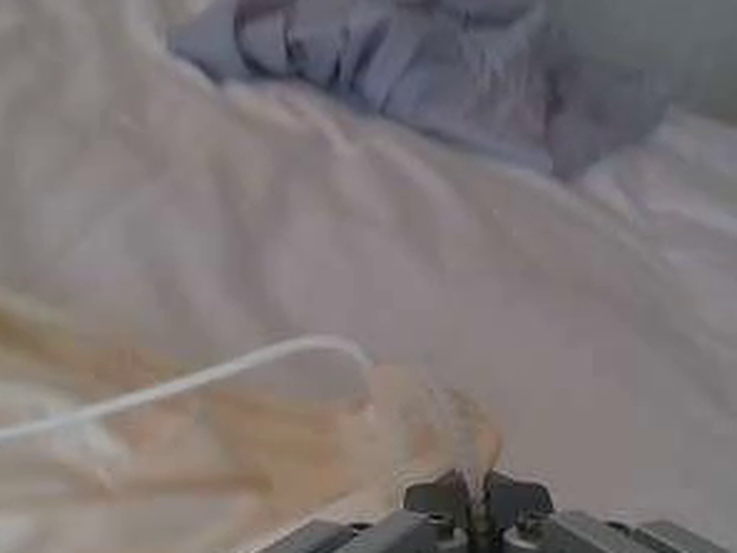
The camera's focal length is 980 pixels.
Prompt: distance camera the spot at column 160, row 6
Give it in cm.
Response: Approximately 106.9 cm.

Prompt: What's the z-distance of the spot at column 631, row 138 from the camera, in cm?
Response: Somewhere near 113.3 cm.

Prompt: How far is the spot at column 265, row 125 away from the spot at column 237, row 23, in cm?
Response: It comes to 16.0 cm.

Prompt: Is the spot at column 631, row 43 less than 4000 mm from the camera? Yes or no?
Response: yes

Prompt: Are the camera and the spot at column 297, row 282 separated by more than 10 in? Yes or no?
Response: yes

